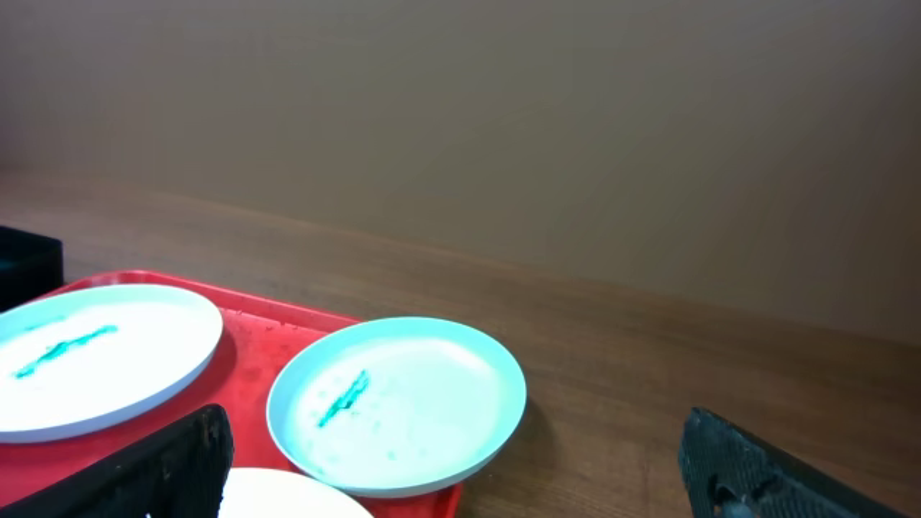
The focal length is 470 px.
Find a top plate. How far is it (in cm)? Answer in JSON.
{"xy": [395, 410], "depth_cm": 34.1}
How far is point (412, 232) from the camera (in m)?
0.66
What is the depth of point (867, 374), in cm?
48.0
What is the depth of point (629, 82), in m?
0.52
